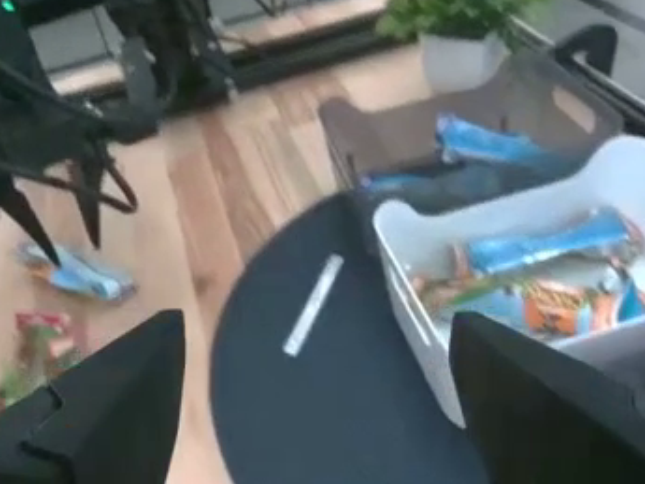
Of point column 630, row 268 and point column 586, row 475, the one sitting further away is point column 630, row 268.
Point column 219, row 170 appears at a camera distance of 0.596 m.
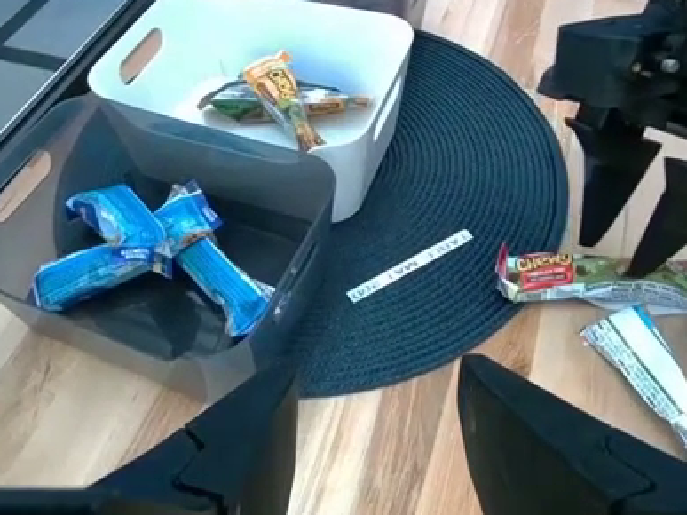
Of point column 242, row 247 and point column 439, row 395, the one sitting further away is point column 242, row 247.
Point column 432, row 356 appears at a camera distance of 0.344 m.
